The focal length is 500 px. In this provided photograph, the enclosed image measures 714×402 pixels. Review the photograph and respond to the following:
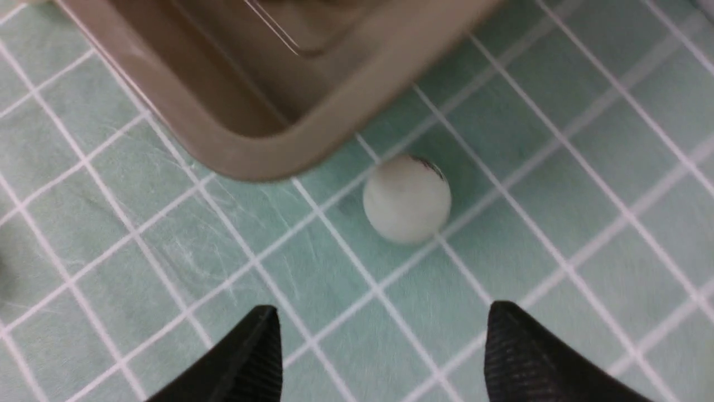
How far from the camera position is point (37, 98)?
0.874 ft

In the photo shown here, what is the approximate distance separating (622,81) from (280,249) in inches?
7.57

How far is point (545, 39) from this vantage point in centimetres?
26.3

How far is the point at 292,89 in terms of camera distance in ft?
0.85

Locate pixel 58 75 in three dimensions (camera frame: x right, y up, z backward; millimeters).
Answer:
(-163, 71, -268)

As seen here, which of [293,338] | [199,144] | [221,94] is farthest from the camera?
[293,338]

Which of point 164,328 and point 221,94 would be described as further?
point 164,328

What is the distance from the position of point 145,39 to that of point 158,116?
2.9 cm

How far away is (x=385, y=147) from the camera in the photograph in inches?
10.12

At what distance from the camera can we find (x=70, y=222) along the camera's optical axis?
0.26 m

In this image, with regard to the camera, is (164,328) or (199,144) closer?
(199,144)

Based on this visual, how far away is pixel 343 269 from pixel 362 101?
10.5 cm

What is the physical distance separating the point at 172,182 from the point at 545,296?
193mm

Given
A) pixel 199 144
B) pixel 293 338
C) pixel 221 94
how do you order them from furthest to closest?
pixel 293 338 → pixel 221 94 → pixel 199 144

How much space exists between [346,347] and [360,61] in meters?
0.14

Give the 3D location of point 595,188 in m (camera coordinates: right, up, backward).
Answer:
(0.112, 0.010, -0.251)

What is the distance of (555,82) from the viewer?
26.0 cm

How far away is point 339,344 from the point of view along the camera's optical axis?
24.3 cm

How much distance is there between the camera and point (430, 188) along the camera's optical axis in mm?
216

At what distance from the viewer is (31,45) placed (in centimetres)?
27.1

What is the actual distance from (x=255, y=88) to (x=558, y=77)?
155mm

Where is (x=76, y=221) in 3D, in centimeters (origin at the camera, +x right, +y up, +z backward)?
(-14.6, -0.6, -25.5)
